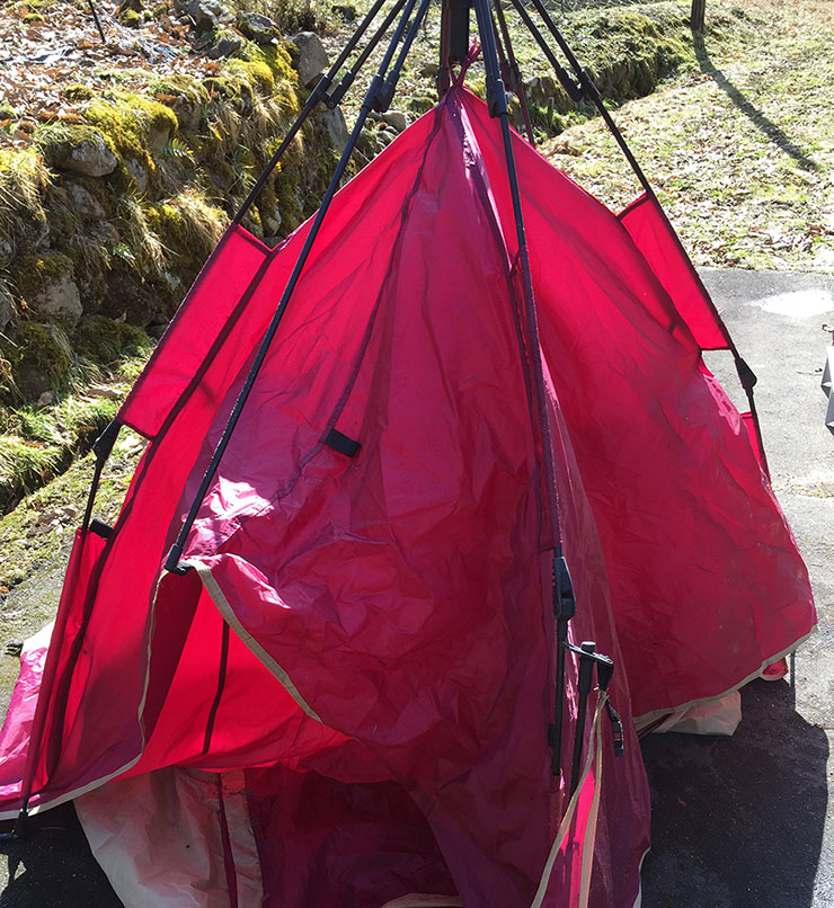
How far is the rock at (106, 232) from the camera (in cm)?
560.9
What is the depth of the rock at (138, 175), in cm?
594.5
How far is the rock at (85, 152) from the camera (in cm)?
557.4
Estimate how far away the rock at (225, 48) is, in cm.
749.2
